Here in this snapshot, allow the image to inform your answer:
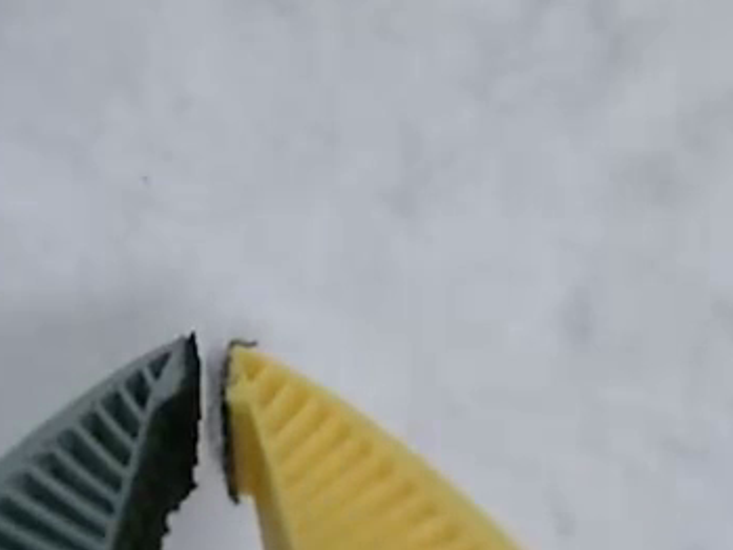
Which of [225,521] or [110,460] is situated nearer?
[110,460]

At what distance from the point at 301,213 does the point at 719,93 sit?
5.9 centimetres

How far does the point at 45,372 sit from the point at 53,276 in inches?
0.56

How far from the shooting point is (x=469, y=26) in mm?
133

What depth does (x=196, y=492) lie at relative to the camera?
0.447 ft

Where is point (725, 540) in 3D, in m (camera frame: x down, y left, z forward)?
(0.036, -0.049, 0.138)

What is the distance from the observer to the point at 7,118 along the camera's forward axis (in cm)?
13.4

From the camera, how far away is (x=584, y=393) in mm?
137

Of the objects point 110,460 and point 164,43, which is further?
point 164,43

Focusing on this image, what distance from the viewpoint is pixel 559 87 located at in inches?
5.26

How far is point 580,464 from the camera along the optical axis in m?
0.137

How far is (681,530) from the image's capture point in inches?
5.43

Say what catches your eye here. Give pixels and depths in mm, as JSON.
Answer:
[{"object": "table", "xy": [442, 28], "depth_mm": 133}]

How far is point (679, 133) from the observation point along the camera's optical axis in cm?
13.4

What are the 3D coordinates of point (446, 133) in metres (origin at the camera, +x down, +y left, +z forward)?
(-0.020, -0.011, 0.134)

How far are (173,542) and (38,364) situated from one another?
0.033 metres
